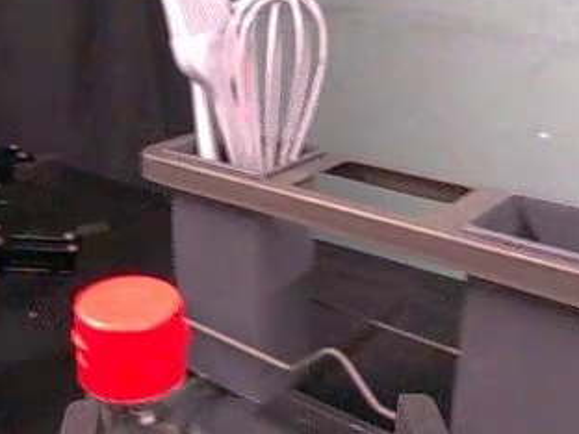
how wide the cap located at column 128, row 318 is (inches)? Return JSON. Answer: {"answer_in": 1.2}
Please report the distance between the lens and the bottle located at column 132, row 379. Give it in inches. Return JSON. Answer: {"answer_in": 7.3}
